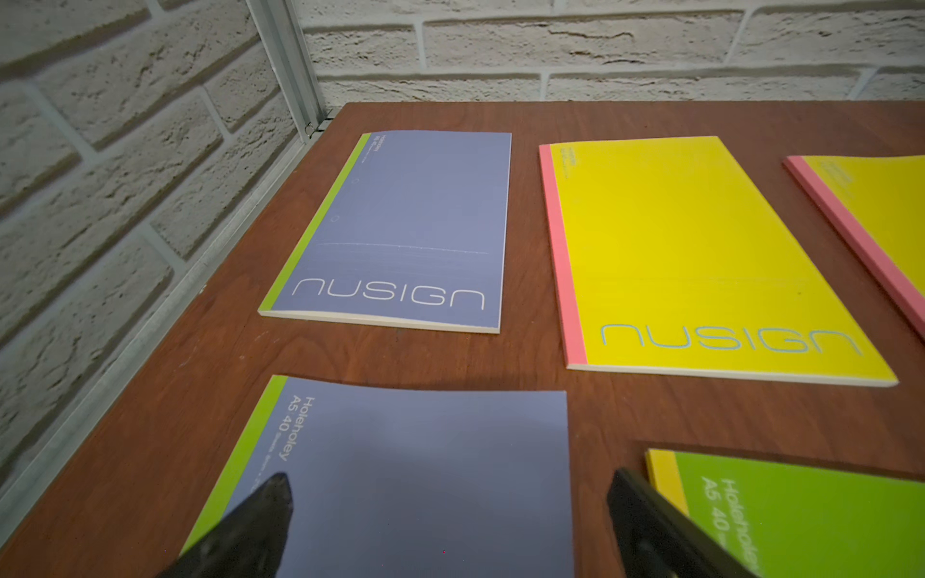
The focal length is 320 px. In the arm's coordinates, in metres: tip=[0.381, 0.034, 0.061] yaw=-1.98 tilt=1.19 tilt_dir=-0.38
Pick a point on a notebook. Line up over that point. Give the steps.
Notebook: pixel (425, 476)
Going straight down, the gripper lands at: (466, 510)
Gap right in the picture: about -0.018 m
Gap up in the picture: about 0.013 m
Picture right, in the arm's axes = (cos(yaw), sin(yaw)) = (cos(-1.98), sin(-1.98)) = (-0.398, -0.917)
Picture up, in the arm's axes = (-sin(yaw), cos(yaw)) = (0.917, -0.398)
Move = gap right * picture right + gap up * picture up = -0.018 * (-0.398, -0.917) + 0.013 * (0.917, -0.398) = (0.019, 0.011) m
Target = tip + move = (0.381, 0.034) + (0.019, 0.011) = (0.400, 0.045) m
Length of the move = sqrt(0.019^2 + 0.011^2) = 0.022 m
Lined up before moving (within 0.02 m)? 0.022 >= 0.02, so no
